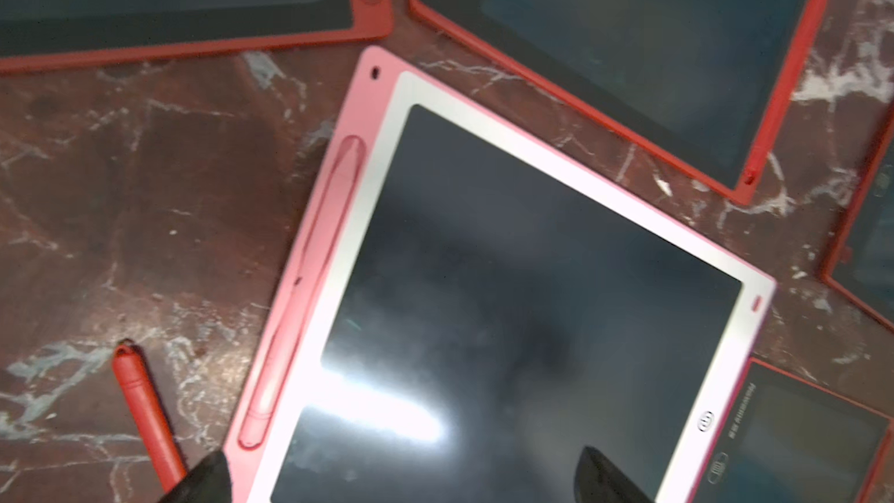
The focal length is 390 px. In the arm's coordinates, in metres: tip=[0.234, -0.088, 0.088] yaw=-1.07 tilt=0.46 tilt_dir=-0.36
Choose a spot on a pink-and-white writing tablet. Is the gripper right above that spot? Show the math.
Pink-and-white writing tablet: at (521, 283)
Where the gripper would land: (340, 344)
Offset right in the image ≈ 0.086 m
Offset up in the image ≈ 0.017 m
Image right, in the arm's axes = (cos(yaw), sin(yaw)) = (cos(-1.07), sin(-1.07)) = (0.480, -0.877)
Image up, in the arm's axes = (-sin(yaw), cos(yaw)) = (0.877, 0.480)
Move = offset right · image right + offset up · image up = 0.086 · (0.480, -0.877) + 0.017 · (0.877, 0.480) = (0.056, -0.067) m
Goal = tip + move = (0.234, -0.088) + (0.056, -0.067) = (0.290, -0.155) m
Length of the move = √(0.056² + (-0.067)²) = 0.087 m
Lined up (within 0.02 m)? 0.087 ≥ 0.02, so no
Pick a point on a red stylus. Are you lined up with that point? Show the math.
Red stylus: at (148, 416)
Where the gripper would land: (340, 344)
Offset right in the image ≈ -0.071 m
Offset up in the image ≈ -0.016 m
Image right, in the arm's axes = (cos(yaw), sin(yaw)) = (cos(-1.07), sin(-1.07)) = (0.480, -0.877)
Image up, in the arm's axes = (-sin(yaw), cos(yaw)) = (0.877, 0.480)
Move = offset right · image right + offset up · image up = -0.071 · (0.480, -0.877) + (-0.016) · (0.877, 0.480) = (-0.048, 0.055) m
Goal = tip + move = (0.234, -0.088) + (-0.048, 0.055) = (0.186, -0.033) m
Length of the move = √((-0.048)² + 0.055²) = 0.073 m
Lined up (within 0.02 m)? 0.073 ≥ 0.02, so no
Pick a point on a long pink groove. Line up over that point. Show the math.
Long pink groove: at (304, 295)
Where the gripper would land: (340, 344)
Offset right in the image ≈ -0.014 m
Offset up in the image ≈ 0.022 m
Image right, in the arm's axes = (cos(yaw), sin(yaw)) = (cos(-1.07), sin(-1.07)) = (0.480, -0.877)
Image up, in the arm's axes = (-sin(yaw), cos(yaw)) = (0.877, 0.480)
Move = offset right · image right + offset up · image up = -0.014 · (0.480, -0.877) + 0.022 · (0.877, 0.480) = (0.013, 0.023) m
Goal = tip + move = (0.234, -0.088) + (0.013, 0.023) = (0.247, -0.065) m
Length of the move = √(0.013² + 0.023²) = 0.026 m
Lined up before moving (within 0.02 m)? 0.026 ≥ 0.02, so no
